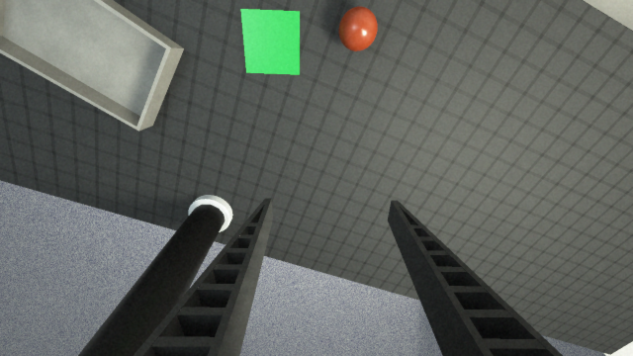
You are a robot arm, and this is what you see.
How much distance separates the camera from the tile at x=271, y=41? In centimetres, please.
around 38.6 cm
Taking depth into account, what's the distance between the tray at x=93, y=53 and the tile at x=271, y=41? In centimetres, please.
around 29.5 cm
Quick one: depth of the tray at x=93, y=53? In centimetres, please.
around 39.4 cm
Guess how far the ball at x=358, y=29 is from the lens. In centimetres, please.
around 33.3 cm
Find the real distance, not the image one, between the ball at x=358, y=29 and the surface at x=607, y=41. In centimetres, please.
around 41.9 cm
